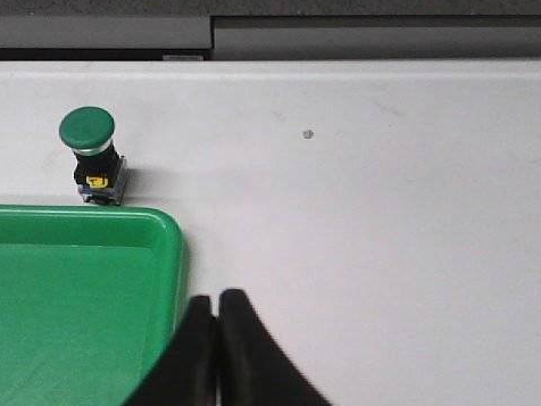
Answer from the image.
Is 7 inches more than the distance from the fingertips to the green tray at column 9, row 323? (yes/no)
No

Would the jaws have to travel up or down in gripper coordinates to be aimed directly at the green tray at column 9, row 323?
Down

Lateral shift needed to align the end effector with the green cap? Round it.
Left by 4 inches

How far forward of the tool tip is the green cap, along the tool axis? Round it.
11 inches

